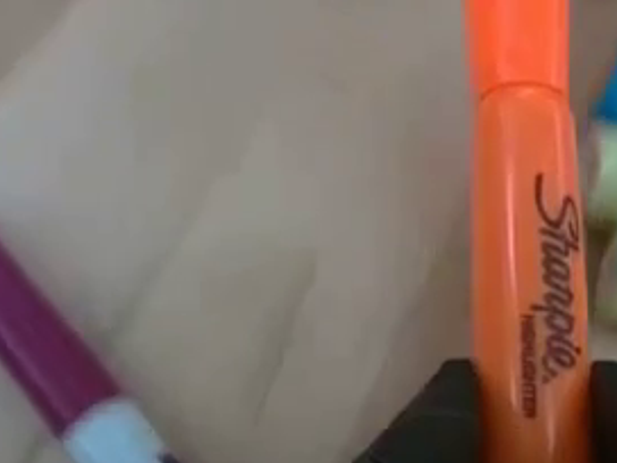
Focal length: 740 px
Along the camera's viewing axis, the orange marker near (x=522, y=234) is 0.10 m out.
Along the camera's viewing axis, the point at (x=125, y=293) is 0.14 m out.
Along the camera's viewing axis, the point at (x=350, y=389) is 0.13 m out.
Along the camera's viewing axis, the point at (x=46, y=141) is 0.15 m out.
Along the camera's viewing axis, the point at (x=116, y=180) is 0.14 m out.
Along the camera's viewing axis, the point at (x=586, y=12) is 0.16 m out.
